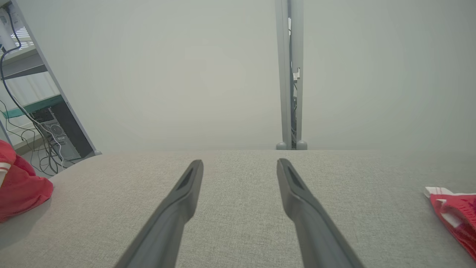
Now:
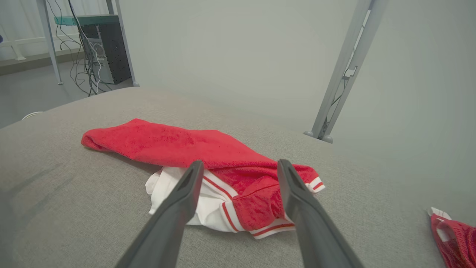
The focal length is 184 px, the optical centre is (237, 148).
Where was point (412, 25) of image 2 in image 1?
[333, 15]
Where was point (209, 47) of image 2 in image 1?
[156, 95]
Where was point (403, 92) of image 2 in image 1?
[351, 76]
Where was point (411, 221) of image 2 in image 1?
[411, 211]
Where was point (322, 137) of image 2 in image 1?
[296, 144]
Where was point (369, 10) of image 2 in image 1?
[289, 18]
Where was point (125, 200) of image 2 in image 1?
out of view
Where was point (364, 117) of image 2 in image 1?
[326, 112]
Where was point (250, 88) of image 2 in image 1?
[209, 120]
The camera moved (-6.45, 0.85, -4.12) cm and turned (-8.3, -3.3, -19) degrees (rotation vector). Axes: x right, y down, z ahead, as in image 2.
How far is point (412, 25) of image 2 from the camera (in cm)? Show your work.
Match in image 1: (333, 15)
Lens distortion: too large to triangulate
Estimated depth ~ 46.6 cm
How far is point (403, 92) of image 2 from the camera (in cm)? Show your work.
Match in image 1: (351, 76)
Lens distortion: too large to triangulate
Estimated depth ~ 54.9 cm
